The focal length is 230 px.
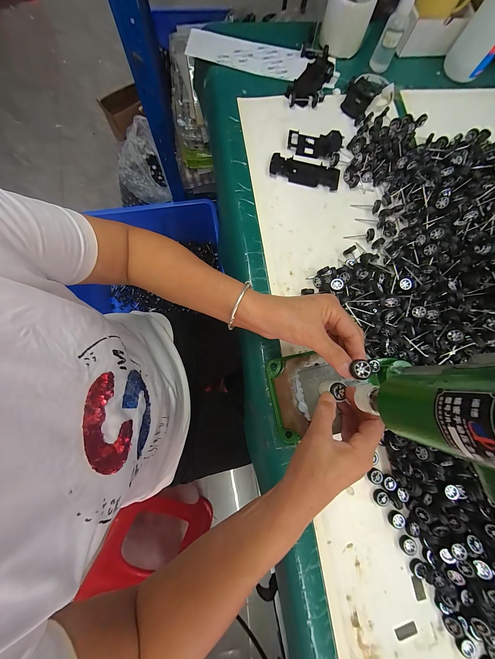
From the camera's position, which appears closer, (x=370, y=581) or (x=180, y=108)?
(x=370, y=581)

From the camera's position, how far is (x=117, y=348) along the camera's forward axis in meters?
0.267

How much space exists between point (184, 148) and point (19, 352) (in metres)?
0.827

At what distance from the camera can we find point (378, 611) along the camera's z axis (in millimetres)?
296

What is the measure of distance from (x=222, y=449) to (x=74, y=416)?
0.411 meters

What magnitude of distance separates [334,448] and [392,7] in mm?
786

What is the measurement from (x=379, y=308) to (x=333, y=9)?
0.572 meters

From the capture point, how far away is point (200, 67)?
46.3 cm

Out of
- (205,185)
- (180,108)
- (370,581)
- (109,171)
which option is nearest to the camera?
(370,581)

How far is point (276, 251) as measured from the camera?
1.258ft

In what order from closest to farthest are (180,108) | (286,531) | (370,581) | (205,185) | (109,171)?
(286,531), (370,581), (180,108), (205,185), (109,171)

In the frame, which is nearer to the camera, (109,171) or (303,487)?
(303,487)

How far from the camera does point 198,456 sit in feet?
1.740

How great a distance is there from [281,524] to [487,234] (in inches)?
18.56

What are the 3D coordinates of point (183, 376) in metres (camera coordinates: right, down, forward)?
(-0.126, 0.092, 0.450)

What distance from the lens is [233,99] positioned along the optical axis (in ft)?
1.438

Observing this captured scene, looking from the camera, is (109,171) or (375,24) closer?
(375,24)

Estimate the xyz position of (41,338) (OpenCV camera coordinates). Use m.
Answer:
(-0.169, 0.007, 0.189)

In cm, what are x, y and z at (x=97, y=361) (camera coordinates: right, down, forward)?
(-15.2, 3.2, 23.3)

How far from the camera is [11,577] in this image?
0.470 feet

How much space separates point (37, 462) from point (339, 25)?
79.8 centimetres

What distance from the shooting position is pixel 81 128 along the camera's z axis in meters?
1.270

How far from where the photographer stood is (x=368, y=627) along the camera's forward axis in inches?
11.48
